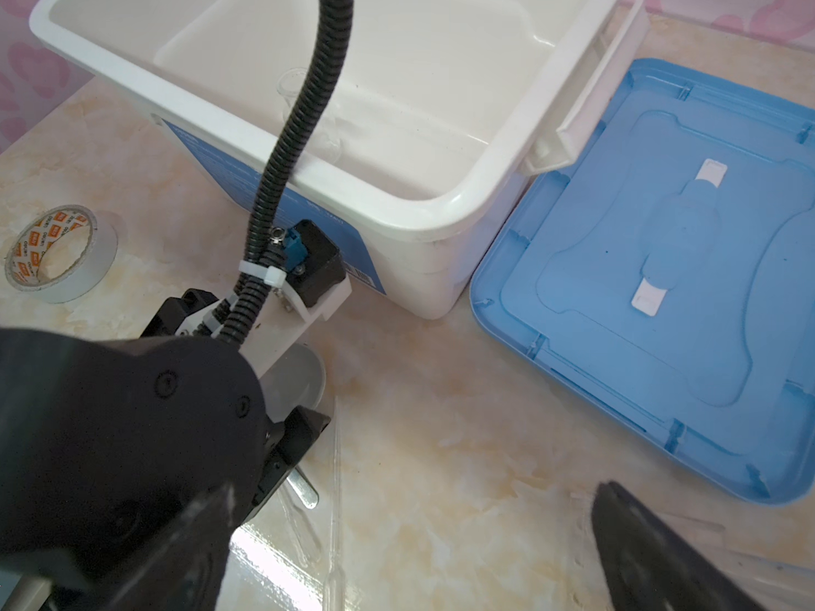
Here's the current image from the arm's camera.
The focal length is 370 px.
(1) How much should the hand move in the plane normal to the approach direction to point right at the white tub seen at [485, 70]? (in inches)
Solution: 2.7 inches to the right, then 4.1 inches up
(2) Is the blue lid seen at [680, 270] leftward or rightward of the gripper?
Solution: Right
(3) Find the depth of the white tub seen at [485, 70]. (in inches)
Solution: 12.7 inches
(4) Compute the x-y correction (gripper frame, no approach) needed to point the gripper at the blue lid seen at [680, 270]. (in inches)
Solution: 8.7 inches to the right, then 1.2 inches down
